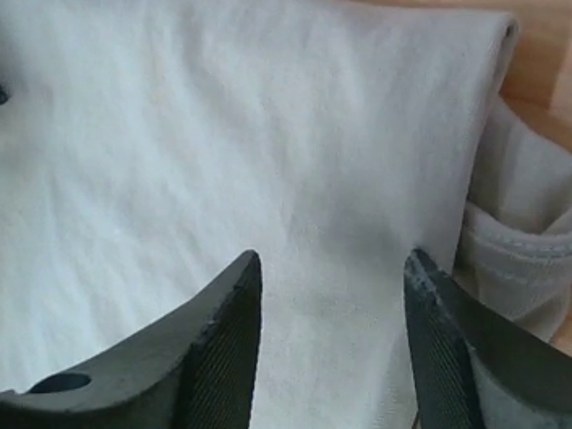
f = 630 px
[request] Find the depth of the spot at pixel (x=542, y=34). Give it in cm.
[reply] 13.3
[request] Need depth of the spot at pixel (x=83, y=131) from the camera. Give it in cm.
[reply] 23.7
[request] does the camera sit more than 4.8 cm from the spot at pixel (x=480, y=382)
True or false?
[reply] true
